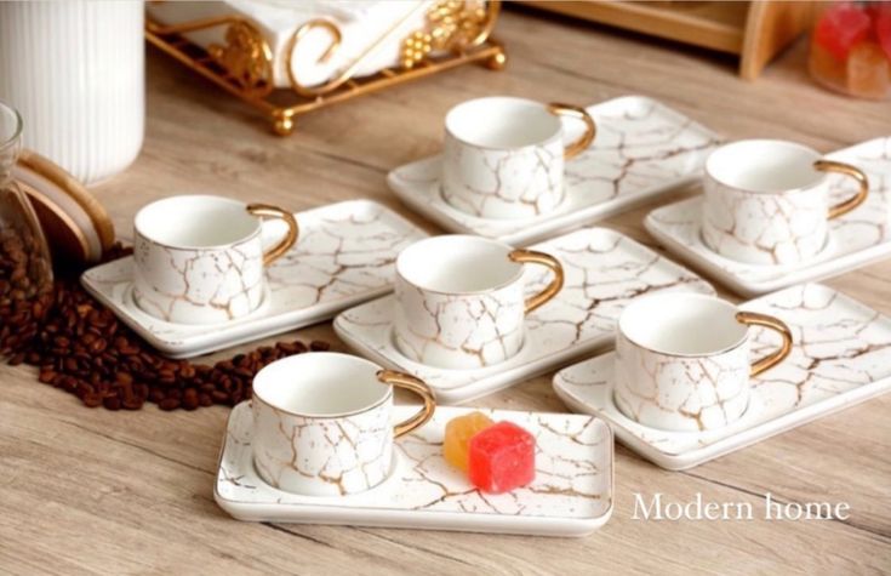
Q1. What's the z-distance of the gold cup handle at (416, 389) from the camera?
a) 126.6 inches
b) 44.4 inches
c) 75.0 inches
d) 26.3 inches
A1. b)

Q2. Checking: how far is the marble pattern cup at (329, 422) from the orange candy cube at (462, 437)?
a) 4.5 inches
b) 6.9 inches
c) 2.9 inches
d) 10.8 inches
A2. c)

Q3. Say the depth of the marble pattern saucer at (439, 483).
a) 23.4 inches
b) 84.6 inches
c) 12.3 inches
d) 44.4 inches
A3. d)

